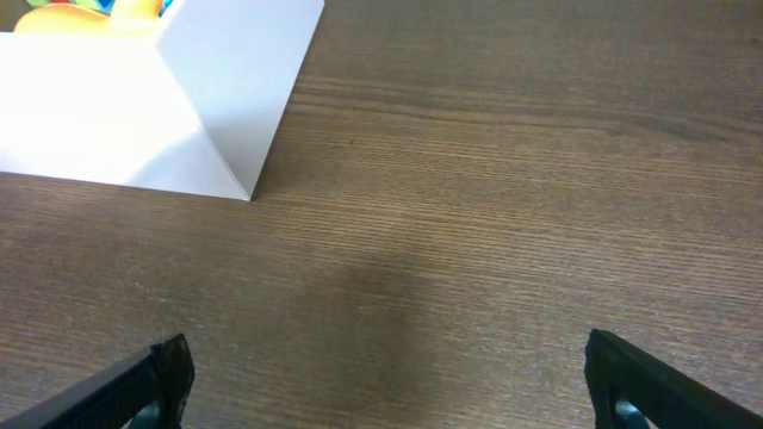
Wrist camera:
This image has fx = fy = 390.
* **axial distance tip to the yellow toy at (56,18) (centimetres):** 16.5
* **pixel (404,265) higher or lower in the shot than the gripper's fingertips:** higher
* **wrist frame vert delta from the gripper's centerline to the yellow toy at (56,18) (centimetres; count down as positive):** -8.1
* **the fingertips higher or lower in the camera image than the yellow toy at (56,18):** lower
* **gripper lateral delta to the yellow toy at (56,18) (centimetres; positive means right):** -17.9
